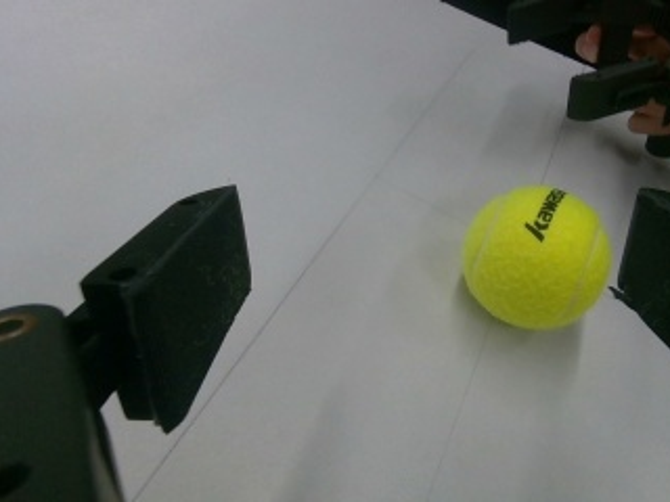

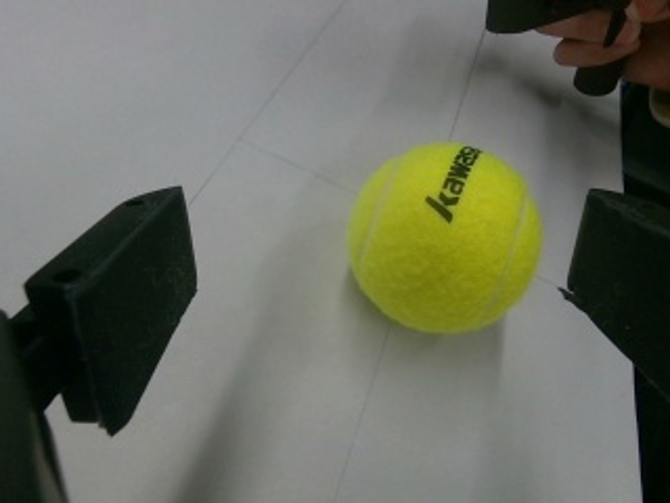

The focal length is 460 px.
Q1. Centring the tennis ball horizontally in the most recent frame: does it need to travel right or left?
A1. left

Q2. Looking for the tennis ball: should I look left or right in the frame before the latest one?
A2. right

